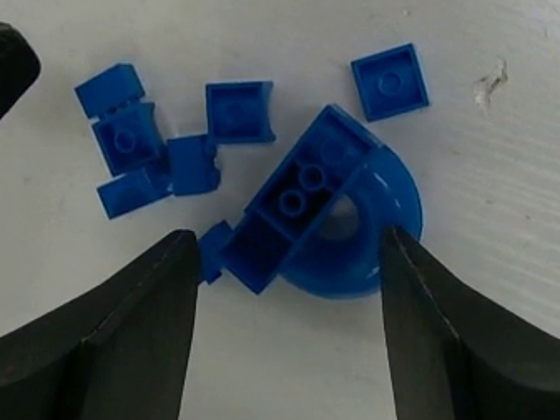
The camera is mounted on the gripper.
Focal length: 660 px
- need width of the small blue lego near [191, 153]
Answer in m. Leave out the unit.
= 0.012
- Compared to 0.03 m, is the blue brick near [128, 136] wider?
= No
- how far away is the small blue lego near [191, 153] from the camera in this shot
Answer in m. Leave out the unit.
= 0.174
